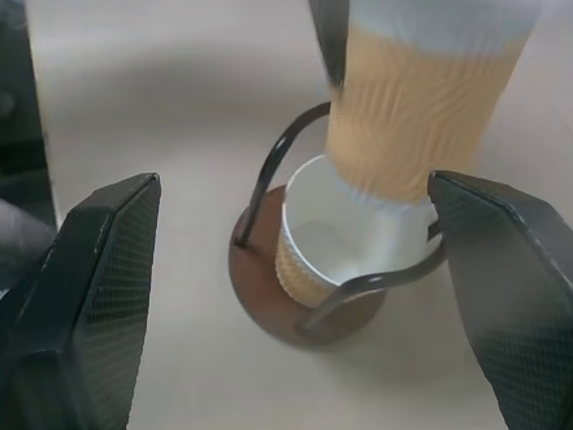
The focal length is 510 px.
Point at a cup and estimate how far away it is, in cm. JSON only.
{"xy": [439, 30], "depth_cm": 15.7}
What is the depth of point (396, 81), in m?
0.17
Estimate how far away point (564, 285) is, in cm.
6.4
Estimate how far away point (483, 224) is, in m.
0.08
